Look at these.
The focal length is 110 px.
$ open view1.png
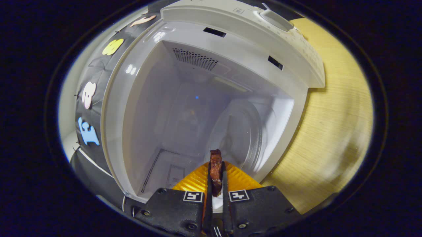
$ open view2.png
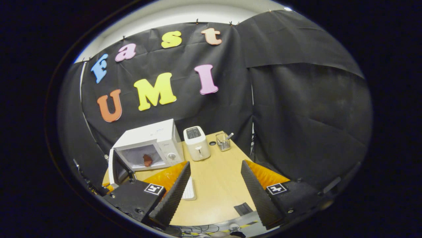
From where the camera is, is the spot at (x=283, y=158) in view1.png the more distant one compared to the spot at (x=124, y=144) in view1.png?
Yes.
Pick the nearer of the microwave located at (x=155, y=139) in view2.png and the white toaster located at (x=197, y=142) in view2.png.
The microwave.
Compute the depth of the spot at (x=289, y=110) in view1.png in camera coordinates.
0.110 m.
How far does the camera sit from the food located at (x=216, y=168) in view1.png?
0.104 m.
